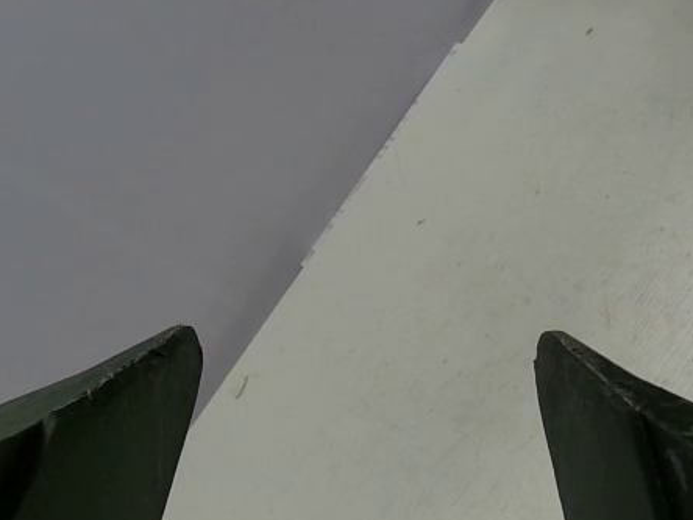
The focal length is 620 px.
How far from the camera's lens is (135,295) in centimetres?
67.9

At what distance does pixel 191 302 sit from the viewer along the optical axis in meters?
0.704

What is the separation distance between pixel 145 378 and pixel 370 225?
502 millimetres

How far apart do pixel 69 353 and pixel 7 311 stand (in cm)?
7.5

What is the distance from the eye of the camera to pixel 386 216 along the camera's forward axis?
597mm

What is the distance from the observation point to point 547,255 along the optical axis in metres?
0.380

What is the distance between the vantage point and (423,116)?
660 mm

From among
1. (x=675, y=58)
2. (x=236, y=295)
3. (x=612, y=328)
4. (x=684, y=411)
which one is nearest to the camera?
(x=684, y=411)

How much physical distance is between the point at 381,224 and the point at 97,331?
13.00 inches

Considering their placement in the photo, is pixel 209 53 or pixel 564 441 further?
pixel 209 53

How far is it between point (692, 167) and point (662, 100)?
6.9 cm

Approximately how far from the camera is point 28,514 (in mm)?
83

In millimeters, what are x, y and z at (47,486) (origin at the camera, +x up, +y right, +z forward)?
(-32, -42, 87)

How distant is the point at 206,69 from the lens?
2.129ft

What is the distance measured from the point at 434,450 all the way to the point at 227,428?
31.5 centimetres

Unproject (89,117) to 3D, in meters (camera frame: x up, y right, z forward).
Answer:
(0.139, -0.252, 0.621)

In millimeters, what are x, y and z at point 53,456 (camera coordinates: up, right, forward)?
(-28, -42, 89)

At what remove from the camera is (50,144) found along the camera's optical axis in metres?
0.614

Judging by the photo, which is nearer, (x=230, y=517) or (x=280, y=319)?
(x=230, y=517)

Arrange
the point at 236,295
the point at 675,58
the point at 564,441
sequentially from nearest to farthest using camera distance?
the point at 564,441 → the point at 675,58 → the point at 236,295

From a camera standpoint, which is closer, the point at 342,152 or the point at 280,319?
the point at 280,319

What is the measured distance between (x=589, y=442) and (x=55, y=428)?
8.7 cm

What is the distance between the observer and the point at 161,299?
2.263 ft
